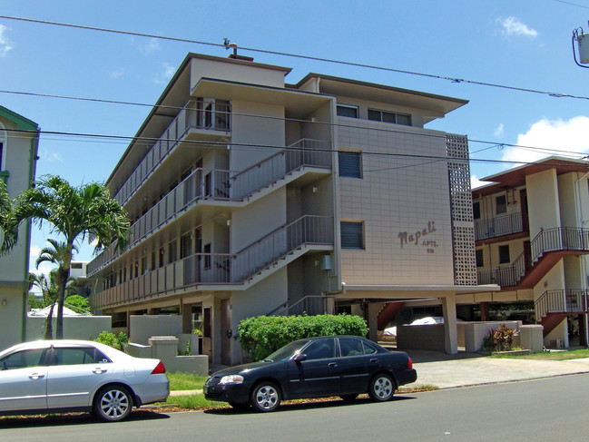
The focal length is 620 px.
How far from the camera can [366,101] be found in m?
25.7

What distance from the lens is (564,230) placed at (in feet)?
97.1

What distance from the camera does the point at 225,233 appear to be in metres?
24.1

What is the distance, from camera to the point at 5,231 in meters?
17.5

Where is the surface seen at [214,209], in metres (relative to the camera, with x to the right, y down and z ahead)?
(-2.85, -0.42, 22.22)

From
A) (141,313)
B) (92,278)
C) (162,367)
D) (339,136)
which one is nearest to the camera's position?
(162,367)

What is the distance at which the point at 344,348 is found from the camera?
13.5 metres

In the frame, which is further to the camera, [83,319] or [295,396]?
[83,319]

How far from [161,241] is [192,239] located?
4689 millimetres

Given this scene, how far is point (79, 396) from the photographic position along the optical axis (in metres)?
10.9

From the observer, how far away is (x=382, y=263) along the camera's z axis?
23812 millimetres

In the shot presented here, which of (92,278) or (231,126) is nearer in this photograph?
(231,126)

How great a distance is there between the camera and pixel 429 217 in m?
25.1

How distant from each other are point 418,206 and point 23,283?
1475 centimetres

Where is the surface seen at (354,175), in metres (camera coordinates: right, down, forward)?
(2.32, -1.76, 24.11)

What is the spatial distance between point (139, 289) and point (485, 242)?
18.7 meters

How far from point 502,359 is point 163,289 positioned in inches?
532

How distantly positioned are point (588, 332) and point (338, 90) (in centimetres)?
1618

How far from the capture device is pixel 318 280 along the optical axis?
23578 millimetres

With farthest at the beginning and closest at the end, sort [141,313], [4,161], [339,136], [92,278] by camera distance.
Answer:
[92,278], [141,313], [339,136], [4,161]

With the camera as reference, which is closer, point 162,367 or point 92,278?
point 162,367

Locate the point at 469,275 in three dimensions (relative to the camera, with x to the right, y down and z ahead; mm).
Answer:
(7265, 2259, 25797)

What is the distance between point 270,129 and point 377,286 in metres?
7.15
